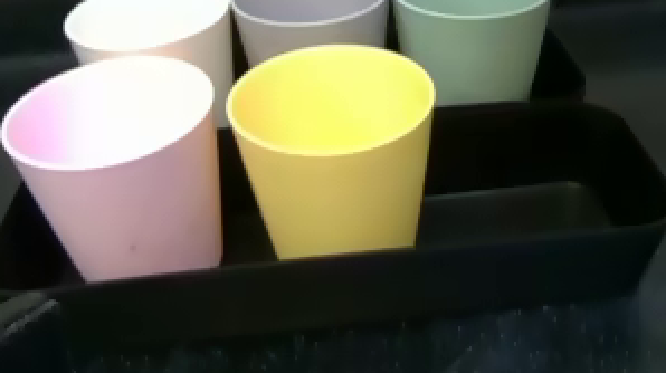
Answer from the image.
### Imagine a barrier running down the left edge of the frame. Which would be nearer to it sideways, the white cup @ (157, 16) or the yellow cup @ (331, 103)?
The white cup

### If you slide a sheet of paper down over the printed photo from its top edge, which of the yellow cup @ (331, 103) or the white cup @ (157, 16) gets hidden first?
The white cup

### If the right half of the photo were blacked out, could you still see the white cup @ (157, 16)?
Yes

